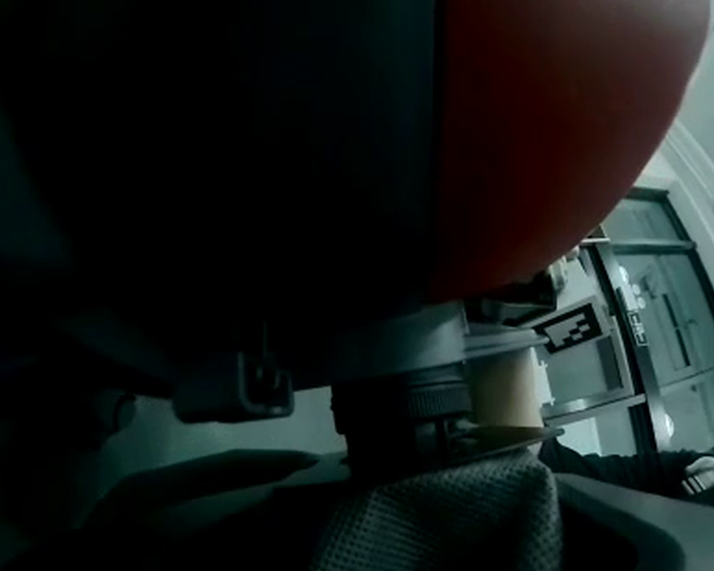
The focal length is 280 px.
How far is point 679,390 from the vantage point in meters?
1.52

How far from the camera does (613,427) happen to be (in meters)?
1.51

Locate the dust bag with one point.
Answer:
(433,553)

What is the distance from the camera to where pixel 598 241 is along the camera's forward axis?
86.33 inches

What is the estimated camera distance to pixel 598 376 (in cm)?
169.4

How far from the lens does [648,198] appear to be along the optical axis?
260.9 centimetres

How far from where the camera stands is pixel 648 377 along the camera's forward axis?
4.940ft

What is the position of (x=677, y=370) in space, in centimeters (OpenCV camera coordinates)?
(328.1, 71.2, 162.2)

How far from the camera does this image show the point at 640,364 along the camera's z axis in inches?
61.91

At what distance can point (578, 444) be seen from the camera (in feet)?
4.97

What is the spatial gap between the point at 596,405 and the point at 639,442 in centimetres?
64.1

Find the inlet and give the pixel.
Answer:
(433, 401)

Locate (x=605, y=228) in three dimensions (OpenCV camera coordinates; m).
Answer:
(2.787, -0.826, 2.487)
